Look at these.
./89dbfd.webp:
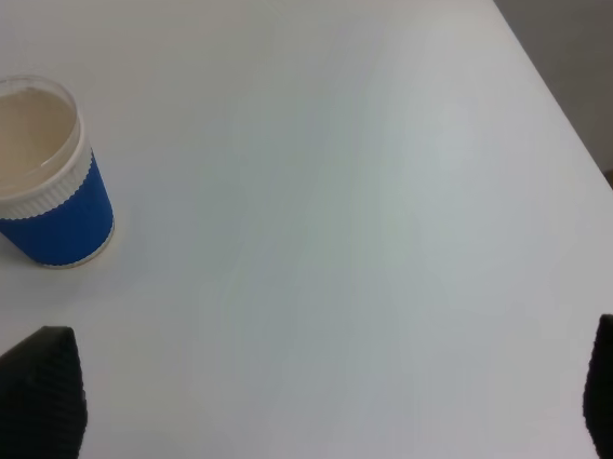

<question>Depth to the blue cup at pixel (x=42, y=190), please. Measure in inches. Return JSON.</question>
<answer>{"answer_in": 13.3}</answer>
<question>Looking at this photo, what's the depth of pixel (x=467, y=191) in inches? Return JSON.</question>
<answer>{"answer_in": 17.1}</answer>
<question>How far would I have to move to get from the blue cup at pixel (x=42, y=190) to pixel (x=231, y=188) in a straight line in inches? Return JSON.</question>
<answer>{"answer_in": 5.3}</answer>
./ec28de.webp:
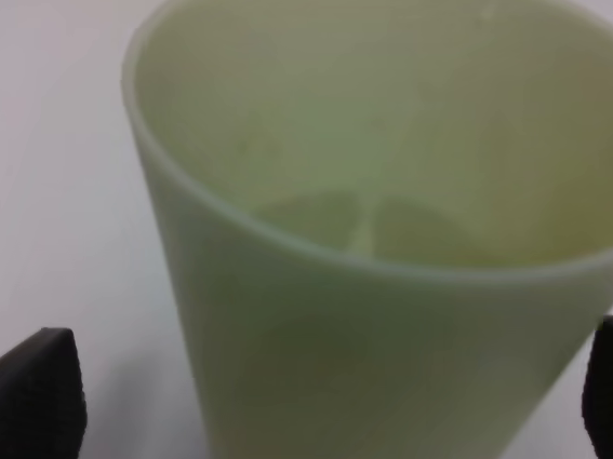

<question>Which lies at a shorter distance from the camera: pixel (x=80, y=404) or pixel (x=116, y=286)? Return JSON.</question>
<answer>{"answer": "pixel (x=80, y=404)"}</answer>
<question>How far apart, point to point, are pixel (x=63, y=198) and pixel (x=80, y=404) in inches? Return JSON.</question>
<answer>{"answer_in": 4.4}</answer>
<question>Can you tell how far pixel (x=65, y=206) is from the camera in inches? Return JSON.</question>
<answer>{"answer_in": 8.4}</answer>
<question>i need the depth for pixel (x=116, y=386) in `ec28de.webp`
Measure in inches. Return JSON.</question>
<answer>{"answer_in": 6.5}</answer>
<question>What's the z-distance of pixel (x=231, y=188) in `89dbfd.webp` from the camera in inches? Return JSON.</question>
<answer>{"answer_in": 17.5}</answer>
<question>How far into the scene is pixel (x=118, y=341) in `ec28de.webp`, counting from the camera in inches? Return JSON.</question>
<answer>{"answer_in": 6.9}</answer>
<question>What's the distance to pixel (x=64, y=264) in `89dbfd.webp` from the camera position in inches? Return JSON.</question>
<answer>{"answer_in": 16.0}</answer>
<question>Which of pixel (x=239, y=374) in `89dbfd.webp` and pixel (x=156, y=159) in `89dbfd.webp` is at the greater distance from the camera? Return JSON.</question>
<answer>{"answer": "pixel (x=156, y=159) in `89dbfd.webp`"}</answer>
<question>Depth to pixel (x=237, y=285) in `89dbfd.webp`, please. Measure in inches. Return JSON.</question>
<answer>{"answer_in": 15.7}</answer>
